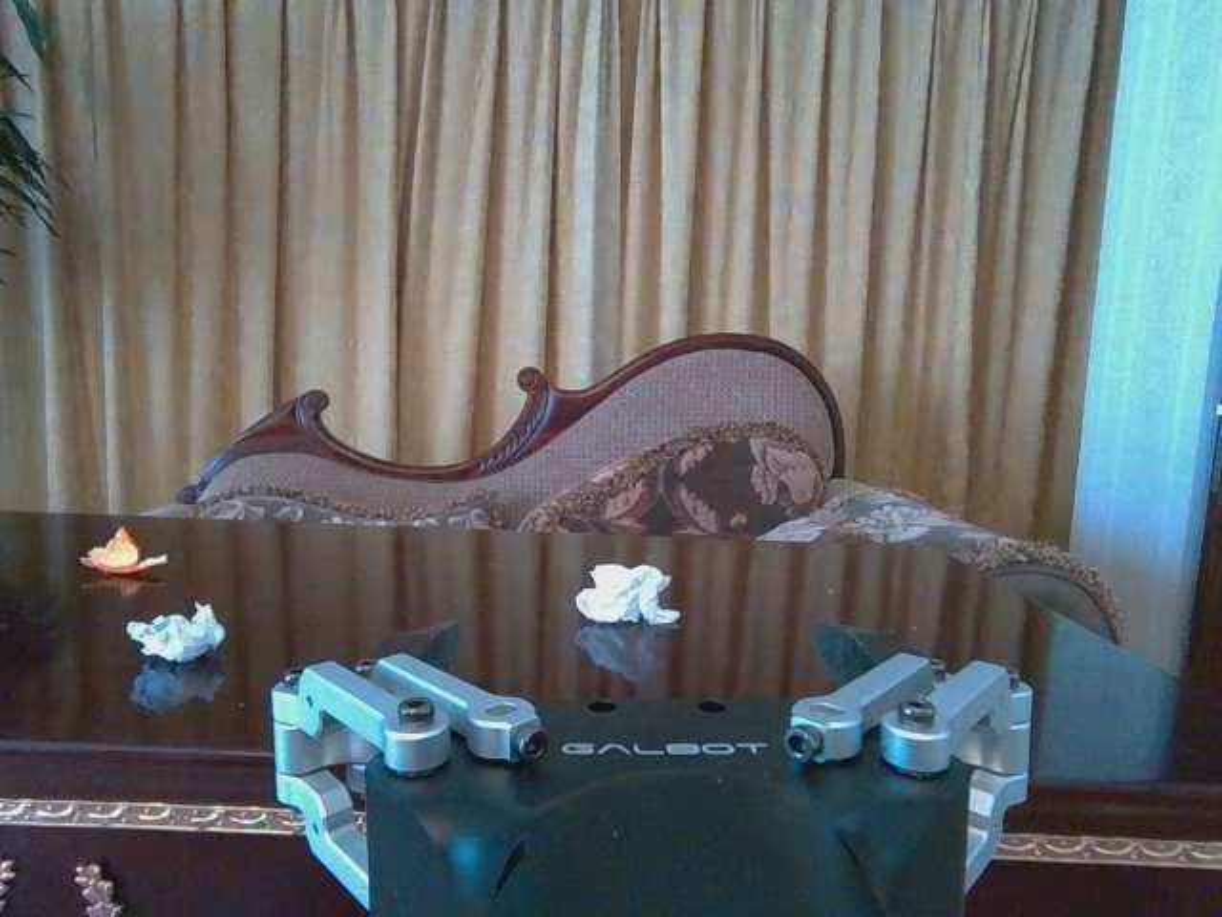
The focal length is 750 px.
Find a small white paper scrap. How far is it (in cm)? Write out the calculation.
Location: (625, 593)
Edge pixels: (626, 621), (628, 567)
Apparent span = sqrt((628 - 626)^2 + (621 - 567)^2) = 54 px
Real span: about 3.5 cm
Distance = focal length * real span / apparent span = 750 * 3.5 / 54 = 48.6 cm
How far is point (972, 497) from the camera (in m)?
2.498
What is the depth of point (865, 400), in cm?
247.0
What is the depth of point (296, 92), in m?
2.335
